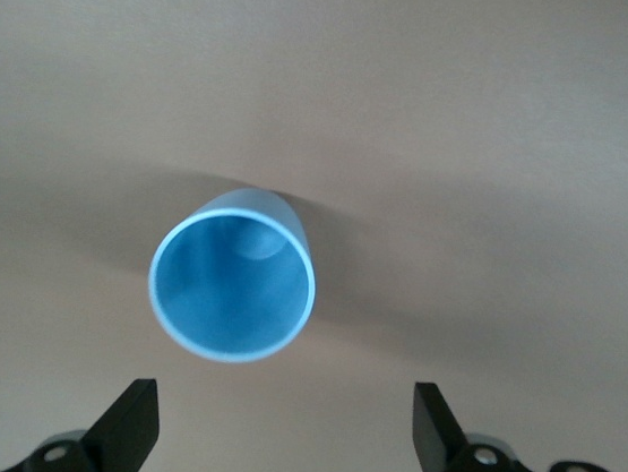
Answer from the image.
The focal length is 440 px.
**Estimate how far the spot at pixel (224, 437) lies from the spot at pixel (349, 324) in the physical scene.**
146 mm

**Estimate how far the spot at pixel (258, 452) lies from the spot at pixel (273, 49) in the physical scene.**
313 mm

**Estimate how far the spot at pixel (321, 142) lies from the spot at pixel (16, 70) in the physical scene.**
198 mm

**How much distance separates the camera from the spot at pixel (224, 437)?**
362 mm

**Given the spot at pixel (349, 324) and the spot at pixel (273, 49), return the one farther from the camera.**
The spot at pixel (349, 324)

